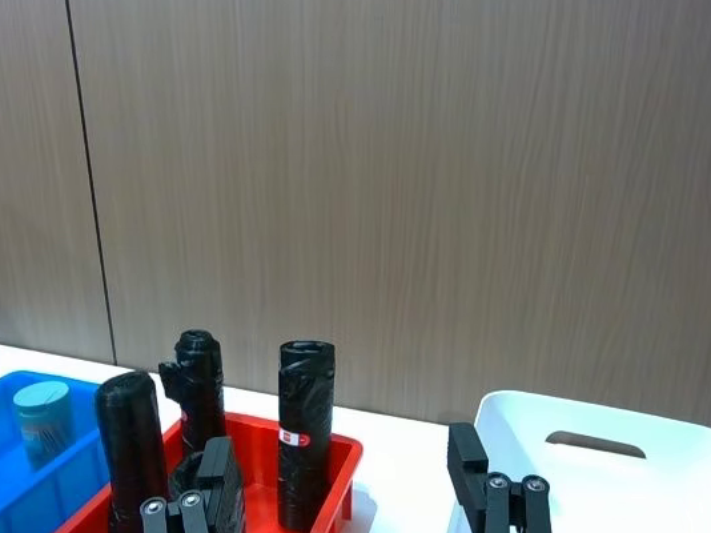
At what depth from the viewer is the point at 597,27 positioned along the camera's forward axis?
473 millimetres

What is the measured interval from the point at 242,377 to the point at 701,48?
59.1cm

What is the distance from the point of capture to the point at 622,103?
0.484 metres

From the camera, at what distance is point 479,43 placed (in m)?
0.501

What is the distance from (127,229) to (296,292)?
0.787 feet

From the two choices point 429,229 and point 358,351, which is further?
point 358,351

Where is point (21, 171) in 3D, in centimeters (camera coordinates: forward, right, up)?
(67.6, -44.4, 12.7)

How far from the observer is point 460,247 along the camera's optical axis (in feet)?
1.835

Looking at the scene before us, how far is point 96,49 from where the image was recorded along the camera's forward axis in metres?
0.602

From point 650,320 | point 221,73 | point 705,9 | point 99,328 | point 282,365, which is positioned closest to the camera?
point 282,365

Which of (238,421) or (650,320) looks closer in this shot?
(238,421)

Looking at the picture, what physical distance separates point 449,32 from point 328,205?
21.0 cm

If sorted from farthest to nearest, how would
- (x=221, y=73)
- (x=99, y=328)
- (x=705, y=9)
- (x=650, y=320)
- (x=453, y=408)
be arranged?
(x=99, y=328), (x=453, y=408), (x=221, y=73), (x=650, y=320), (x=705, y=9)

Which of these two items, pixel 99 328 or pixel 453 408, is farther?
pixel 99 328

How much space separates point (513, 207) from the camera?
0.534 m

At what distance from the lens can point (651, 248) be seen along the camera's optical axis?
510 millimetres

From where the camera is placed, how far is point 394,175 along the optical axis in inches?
21.88

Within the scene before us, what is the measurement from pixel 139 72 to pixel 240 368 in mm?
380

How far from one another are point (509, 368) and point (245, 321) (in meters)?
0.319

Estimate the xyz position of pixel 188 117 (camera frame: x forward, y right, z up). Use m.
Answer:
(0.599, -0.193, 0.171)

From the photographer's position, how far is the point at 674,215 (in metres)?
0.497

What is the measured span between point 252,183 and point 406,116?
190mm

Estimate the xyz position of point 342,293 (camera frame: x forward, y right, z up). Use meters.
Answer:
(0.609, -0.015, -0.032)
